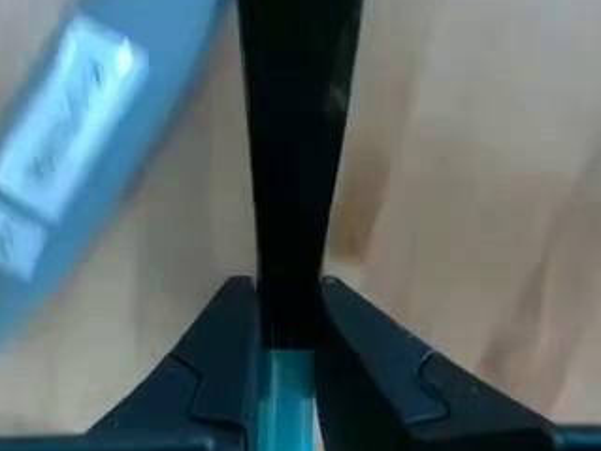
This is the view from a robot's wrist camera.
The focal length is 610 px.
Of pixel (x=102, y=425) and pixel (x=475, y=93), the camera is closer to pixel (x=102, y=425).
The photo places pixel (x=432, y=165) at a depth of 111 mm.
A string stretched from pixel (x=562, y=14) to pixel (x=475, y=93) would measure 19 mm.
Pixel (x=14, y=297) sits 94 mm from the camera.
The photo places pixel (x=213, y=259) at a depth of 109 mm.
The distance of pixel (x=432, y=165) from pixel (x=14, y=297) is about 74 mm.
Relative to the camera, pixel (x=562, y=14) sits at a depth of 108 mm.
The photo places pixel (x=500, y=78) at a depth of 109 mm.
